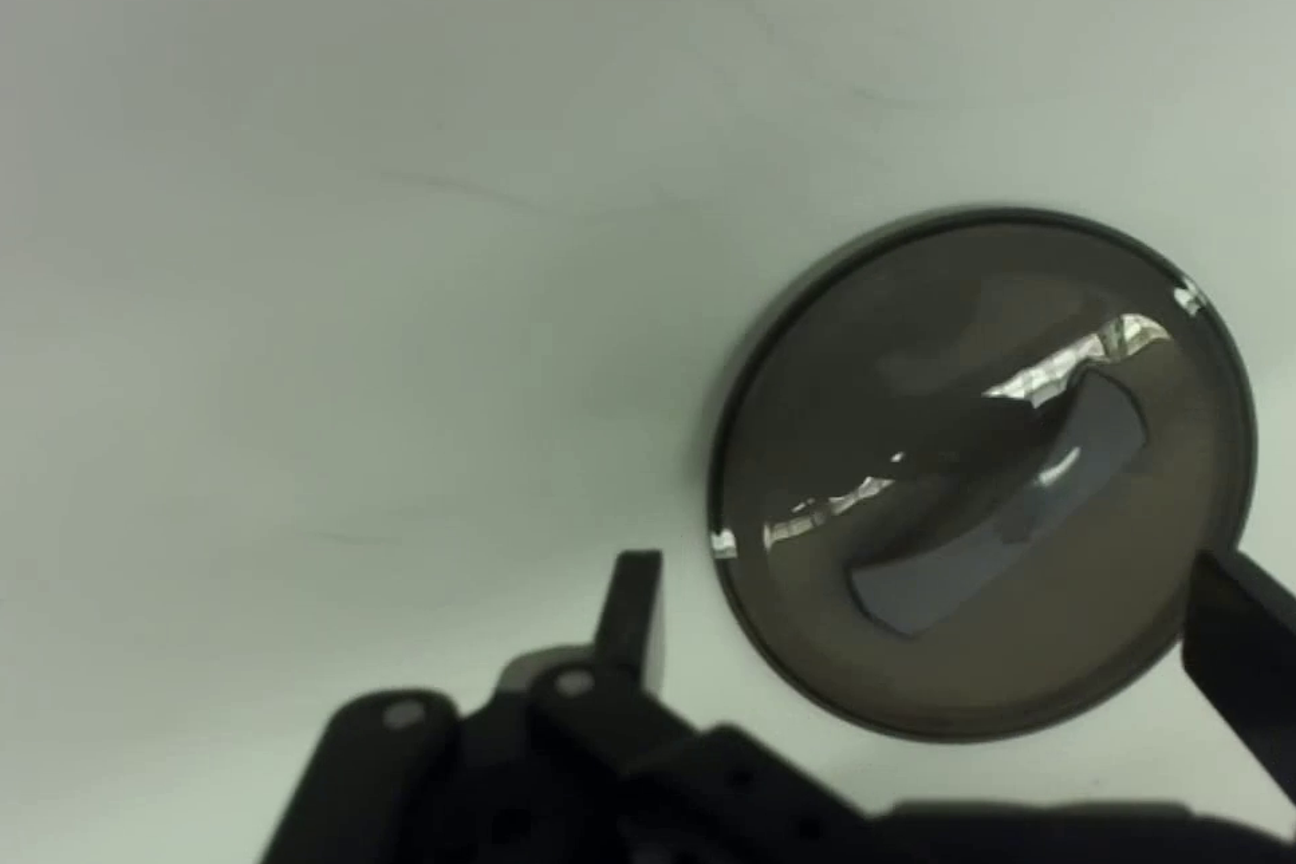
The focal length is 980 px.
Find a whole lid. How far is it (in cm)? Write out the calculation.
Pixel: (885, 383)
Edges: (708, 474), (1253, 474)
Span in the image = 1253 - 708 = 545 px
Real span: about 11.7 cm
Distance = focal length * real span / span in the image = 980 * 11.7 / 545 = 21.0 cm
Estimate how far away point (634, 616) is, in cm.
13.4
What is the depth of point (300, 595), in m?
0.20
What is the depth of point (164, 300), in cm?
18.2
